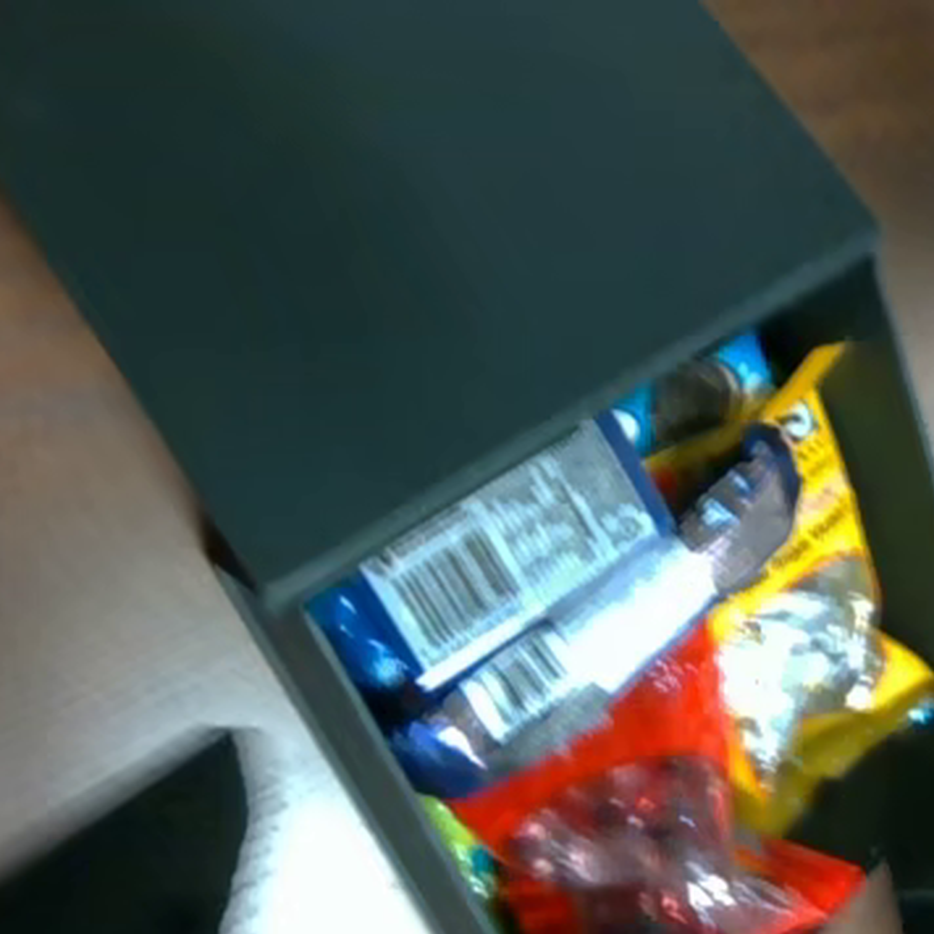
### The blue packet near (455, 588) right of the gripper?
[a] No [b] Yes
a

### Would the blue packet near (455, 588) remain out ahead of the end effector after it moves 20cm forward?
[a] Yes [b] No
b

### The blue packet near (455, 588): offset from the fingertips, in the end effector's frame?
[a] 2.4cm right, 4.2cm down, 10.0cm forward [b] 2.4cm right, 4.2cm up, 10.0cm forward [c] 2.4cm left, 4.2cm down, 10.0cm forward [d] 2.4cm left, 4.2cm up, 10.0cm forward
c

